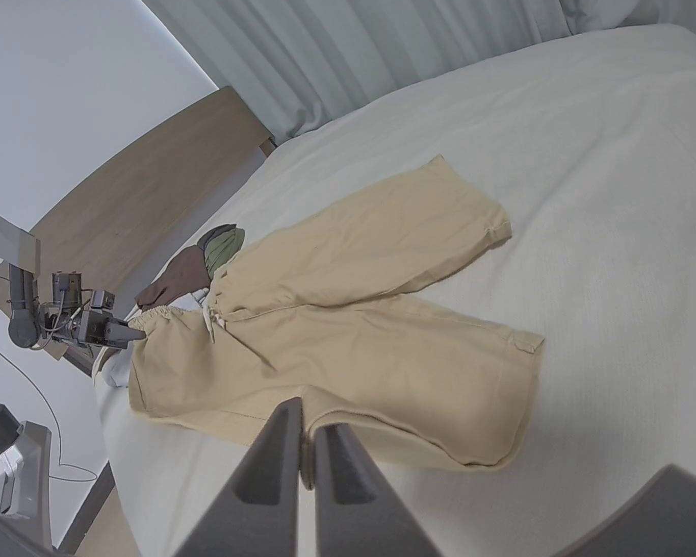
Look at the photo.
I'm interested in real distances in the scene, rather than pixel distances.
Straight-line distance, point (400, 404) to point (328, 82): 134.3 cm.
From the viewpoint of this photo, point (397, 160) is 48.2 cm away.
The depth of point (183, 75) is 99.5 cm.
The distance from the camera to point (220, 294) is 42.2 cm.
